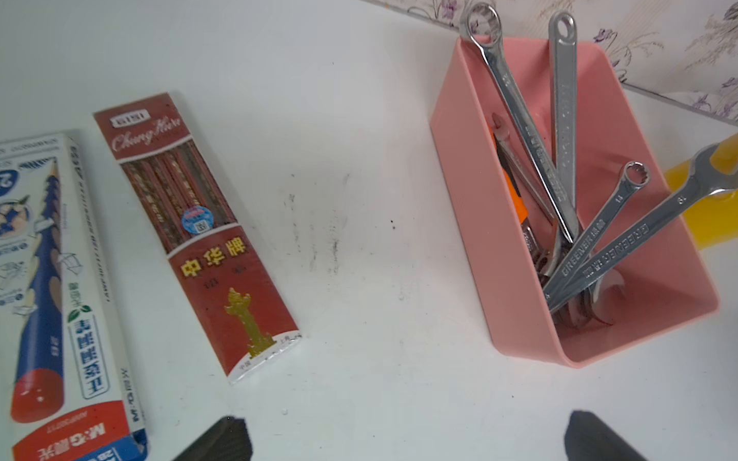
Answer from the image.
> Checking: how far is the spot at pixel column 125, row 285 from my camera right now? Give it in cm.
That's 23.8 centimetres.
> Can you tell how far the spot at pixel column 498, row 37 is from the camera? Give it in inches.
Roughly 10.1 inches.
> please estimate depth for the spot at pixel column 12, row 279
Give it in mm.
About 218 millimetres.
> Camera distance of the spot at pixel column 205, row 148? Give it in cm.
It's 28.2 centimetres away.
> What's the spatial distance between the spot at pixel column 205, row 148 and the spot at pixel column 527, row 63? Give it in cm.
Straight line: 28.1 centimetres.
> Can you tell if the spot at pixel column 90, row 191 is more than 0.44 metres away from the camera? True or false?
False
